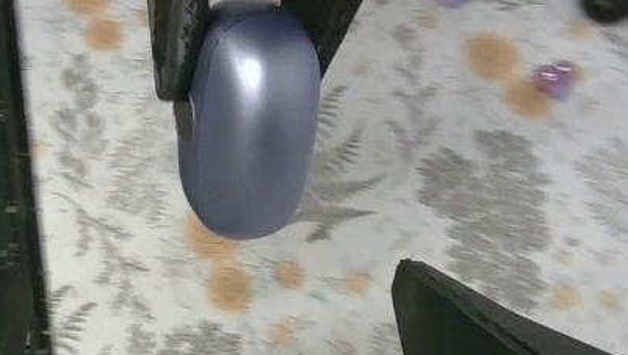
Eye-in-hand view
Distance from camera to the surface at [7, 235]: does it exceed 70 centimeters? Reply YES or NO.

NO

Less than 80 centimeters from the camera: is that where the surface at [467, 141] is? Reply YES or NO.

YES

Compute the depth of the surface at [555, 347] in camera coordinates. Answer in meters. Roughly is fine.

0.10

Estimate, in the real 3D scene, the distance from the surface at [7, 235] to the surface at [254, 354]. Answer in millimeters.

181

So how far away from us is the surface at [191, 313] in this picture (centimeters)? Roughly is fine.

42

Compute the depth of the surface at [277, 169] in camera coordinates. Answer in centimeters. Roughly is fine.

17

